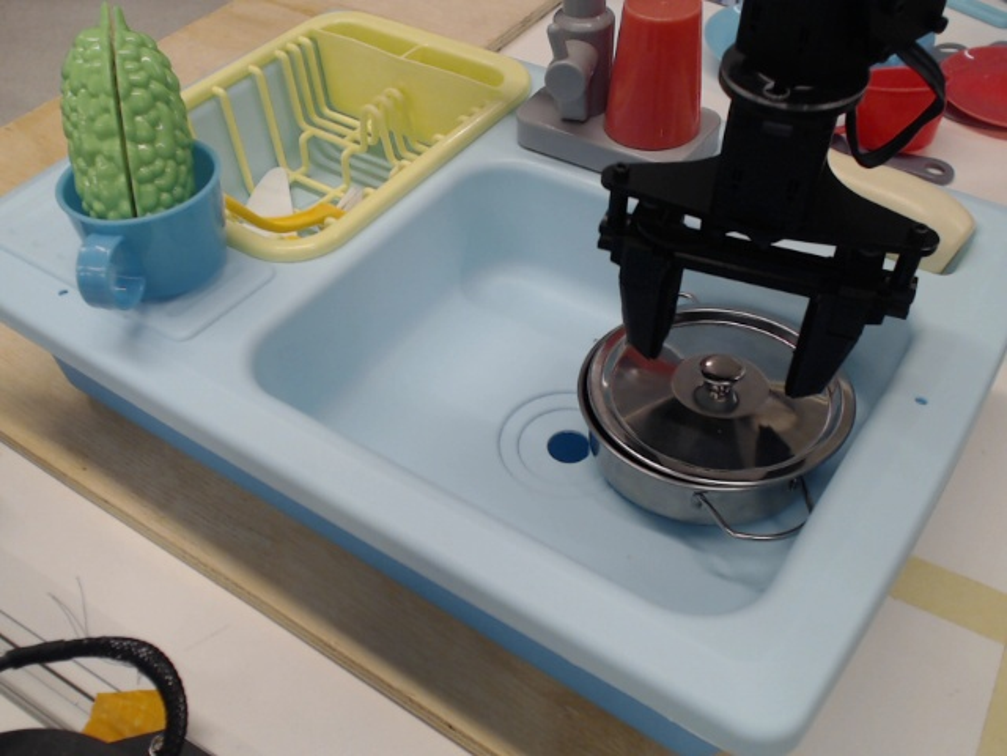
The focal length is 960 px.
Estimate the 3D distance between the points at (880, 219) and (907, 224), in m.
0.008
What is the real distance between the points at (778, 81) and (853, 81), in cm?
2.1
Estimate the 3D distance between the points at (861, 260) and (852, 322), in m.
0.02
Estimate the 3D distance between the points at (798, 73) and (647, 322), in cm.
10.1
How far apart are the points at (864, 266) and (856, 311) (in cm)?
1.3
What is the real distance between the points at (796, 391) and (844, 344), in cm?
2.8
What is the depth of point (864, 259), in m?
0.29
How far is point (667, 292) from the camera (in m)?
0.33
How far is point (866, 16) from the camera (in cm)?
23.4
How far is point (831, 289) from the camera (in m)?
0.29
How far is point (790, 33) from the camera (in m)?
0.24
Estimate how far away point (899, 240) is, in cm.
28.1
